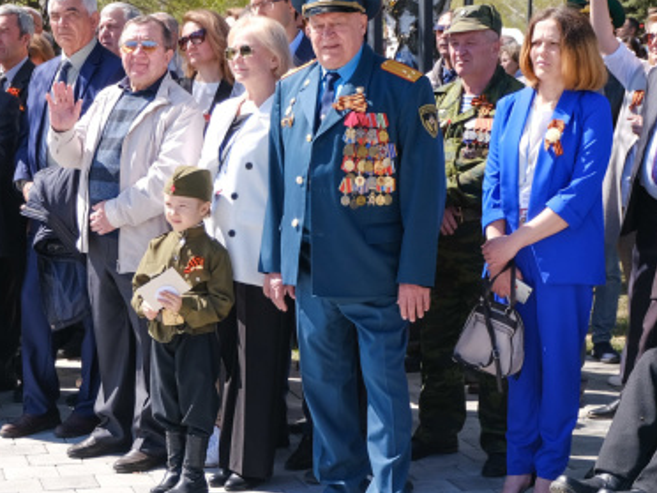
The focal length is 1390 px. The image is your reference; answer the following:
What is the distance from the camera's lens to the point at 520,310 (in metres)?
5.86

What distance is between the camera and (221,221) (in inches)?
240

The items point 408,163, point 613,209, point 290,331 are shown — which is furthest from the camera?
point 613,209

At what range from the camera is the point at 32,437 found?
7.08m

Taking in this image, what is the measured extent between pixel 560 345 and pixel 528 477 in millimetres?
611

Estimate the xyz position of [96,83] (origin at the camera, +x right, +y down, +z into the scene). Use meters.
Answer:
(-1.19, -0.84, 7.09)

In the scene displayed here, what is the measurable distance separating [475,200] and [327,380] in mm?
1353

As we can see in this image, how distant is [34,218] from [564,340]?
9.01 feet

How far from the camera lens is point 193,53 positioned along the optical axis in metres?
6.54

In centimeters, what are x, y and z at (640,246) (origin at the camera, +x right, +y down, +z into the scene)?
(159, 0, 723)

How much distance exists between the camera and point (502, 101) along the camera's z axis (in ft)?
19.8

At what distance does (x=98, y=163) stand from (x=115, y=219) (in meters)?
0.36

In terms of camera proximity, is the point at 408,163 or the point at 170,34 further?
the point at 170,34

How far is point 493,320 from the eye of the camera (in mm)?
5718

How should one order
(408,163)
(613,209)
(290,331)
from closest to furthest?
(408,163), (290,331), (613,209)

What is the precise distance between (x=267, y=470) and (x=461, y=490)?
2.85ft

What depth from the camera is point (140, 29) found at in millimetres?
6433

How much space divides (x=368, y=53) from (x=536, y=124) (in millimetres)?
812

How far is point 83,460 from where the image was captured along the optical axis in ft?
21.7

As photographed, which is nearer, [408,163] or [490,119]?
[408,163]

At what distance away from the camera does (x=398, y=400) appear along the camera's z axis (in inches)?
218

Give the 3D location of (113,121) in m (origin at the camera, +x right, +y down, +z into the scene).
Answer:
(-1.01, -0.59, 6.50)
